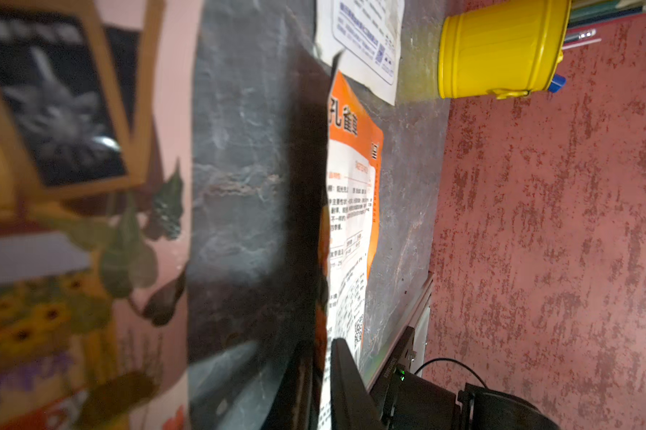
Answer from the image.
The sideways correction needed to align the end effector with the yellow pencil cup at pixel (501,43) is 19.8 centimetres right.
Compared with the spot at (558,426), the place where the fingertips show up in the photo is higher.
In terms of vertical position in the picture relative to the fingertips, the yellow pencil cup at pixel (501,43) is further up.
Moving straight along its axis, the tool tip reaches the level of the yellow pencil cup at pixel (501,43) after 25.6 centimetres.
